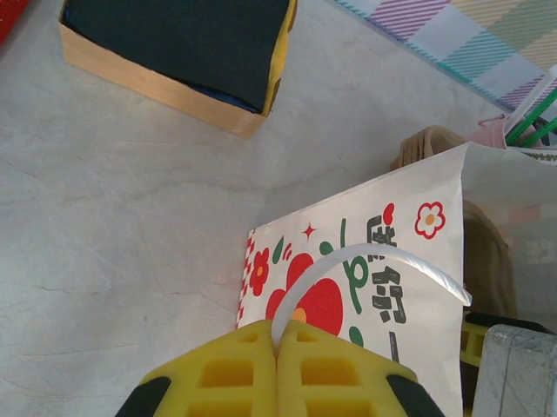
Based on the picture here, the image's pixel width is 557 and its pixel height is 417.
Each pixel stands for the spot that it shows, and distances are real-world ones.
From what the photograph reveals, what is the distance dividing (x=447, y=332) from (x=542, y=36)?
0.681m

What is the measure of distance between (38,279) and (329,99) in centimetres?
40.7

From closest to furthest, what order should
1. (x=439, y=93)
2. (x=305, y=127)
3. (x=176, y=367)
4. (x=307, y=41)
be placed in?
1. (x=176, y=367)
2. (x=305, y=127)
3. (x=307, y=41)
4. (x=439, y=93)

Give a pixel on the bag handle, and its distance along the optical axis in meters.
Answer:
(373, 248), 0.103 meters

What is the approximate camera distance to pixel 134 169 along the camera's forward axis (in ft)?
1.140

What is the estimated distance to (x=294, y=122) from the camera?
0.451 metres

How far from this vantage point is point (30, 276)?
11.41 inches

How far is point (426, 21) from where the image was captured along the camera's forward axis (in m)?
0.578

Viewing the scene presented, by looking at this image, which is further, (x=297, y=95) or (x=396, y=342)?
(x=297, y=95)

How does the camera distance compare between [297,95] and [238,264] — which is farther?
[297,95]

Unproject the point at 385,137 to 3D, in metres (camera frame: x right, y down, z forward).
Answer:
(0.172, -0.110, 0.522)

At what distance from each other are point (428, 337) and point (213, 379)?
101mm

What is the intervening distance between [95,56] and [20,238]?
17.9 cm

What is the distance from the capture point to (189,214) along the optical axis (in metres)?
0.362

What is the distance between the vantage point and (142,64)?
1.048 ft

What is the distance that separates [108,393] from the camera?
0.295 metres

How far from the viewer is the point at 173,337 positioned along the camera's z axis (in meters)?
0.328

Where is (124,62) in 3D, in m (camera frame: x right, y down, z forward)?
(-0.139, -0.139, 0.318)
